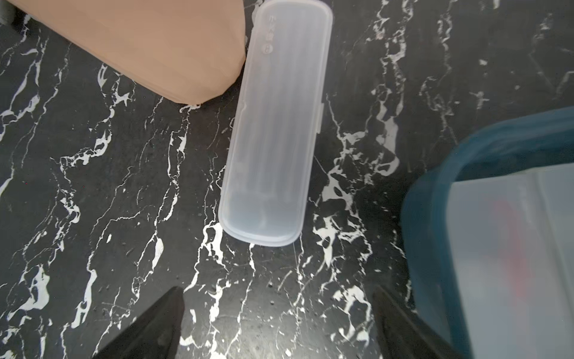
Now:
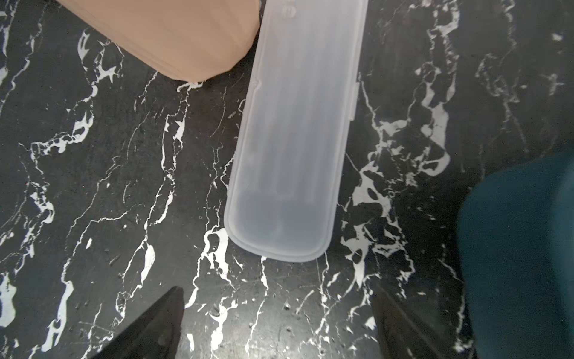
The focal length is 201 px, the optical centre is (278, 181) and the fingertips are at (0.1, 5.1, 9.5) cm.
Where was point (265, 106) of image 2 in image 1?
[250, 123]
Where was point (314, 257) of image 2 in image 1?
[291, 241]
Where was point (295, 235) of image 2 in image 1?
[275, 225]
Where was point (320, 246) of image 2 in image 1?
[295, 232]
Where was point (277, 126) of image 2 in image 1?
[260, 138]
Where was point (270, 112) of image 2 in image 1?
[254, 127]
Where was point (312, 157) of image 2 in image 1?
[287, 163]
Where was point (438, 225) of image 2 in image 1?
[390, 215]
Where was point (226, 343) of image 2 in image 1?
[221, 316]
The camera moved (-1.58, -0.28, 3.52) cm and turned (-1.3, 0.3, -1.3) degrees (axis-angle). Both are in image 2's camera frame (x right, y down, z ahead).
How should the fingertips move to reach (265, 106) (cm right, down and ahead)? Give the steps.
Same point in image 1: (250, 123)
Lens distortion: small
Corrected for the turn = (250, 123) rotated by (1.3, -0.3, 1.3) degrees = (250, 117)
Shift in x = 250 - 265 = -15 px
Pixels from centre = 250 - 278 = -28 px
Depth = (focal length * move right - pixels from centre * move ahead) / shift = (201 * (-1.58) - (-28) * 3.52) / (-15) = (-317.58 - (-98.56)) / (-15) = -219.02 / (-15) = 14.6 cm
Right of the camera ~ -1.0 cm
Down from the camera ~ -5.1 cm
From the fingertips = (right, down, depth) - fingertips = (-1.0, -5.1, 14.6) - (0.1, 5.1, 9.5) = (-1.1, -10.2, 5.1) cm
Between the fingers? no
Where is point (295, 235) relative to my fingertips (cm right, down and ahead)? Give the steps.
Same point in image 1: (275, 225)
Lens distortion: small
Corrected for the turn = (275, 225) rotated by (1.3, -0.3, 1.3) degrees = (273, 220)
Shift in x = 273 - 295 = -22 px
Pixels from centre = 273 - 278 = -5 px
Depth = (focal length * move right - pixels from centre * move ahead) / shift = (201 * (-1.58) - (-5) * 3.52) / (-22) = (-317.58 - (-17.6)) / (-22) = -299.98 / (-22) = 13.6 cm
Right of the camera ~ 1.1 cm
Down from the camera ~ 3.4 cm
From the fingertips = (right, down, depth) - fingertips = (1.1, 3.4, 13.6) - (0.1, 5.1, 9.5) = (1.0, -1.7, 4.1) cm
Between the fingers? no
